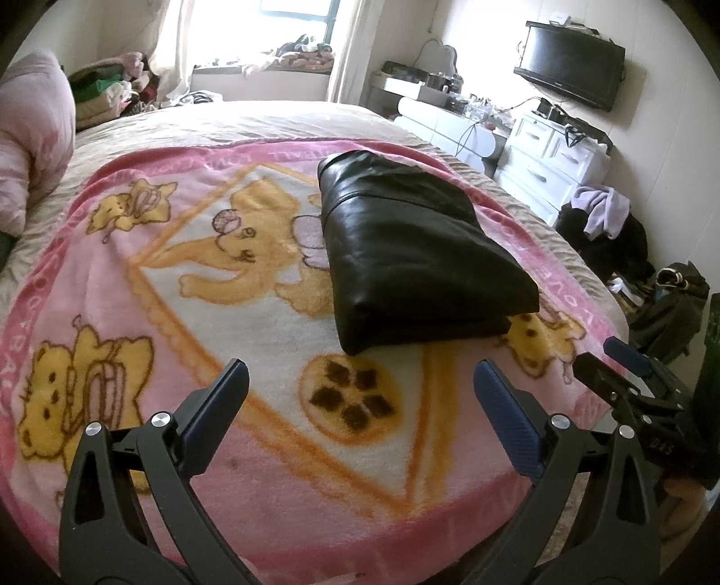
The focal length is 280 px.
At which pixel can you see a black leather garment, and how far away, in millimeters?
[418,256], 252 millimeters

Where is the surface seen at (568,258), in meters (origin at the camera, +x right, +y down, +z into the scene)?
(0.511, -0.071, 0.539)

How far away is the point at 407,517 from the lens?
152 millimetres

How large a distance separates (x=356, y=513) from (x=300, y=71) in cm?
304.5

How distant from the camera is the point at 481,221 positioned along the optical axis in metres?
0.517

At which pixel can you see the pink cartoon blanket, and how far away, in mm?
(157, 279), 270 mm

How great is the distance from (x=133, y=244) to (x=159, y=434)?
15.00 inches

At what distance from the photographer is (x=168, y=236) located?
32.8cm

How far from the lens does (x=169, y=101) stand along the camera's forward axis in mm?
1501

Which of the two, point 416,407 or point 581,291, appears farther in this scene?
point 581,291

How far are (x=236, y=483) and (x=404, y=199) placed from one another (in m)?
0.341

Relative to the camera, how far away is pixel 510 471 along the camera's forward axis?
0.601 ft

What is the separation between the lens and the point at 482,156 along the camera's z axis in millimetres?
1452

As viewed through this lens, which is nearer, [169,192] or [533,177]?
[169,192]

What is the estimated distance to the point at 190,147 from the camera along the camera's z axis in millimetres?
562

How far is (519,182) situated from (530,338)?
1393 mm

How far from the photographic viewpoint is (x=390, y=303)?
0.227 metres

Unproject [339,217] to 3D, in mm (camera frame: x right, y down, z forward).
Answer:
(-23, -78, 303)
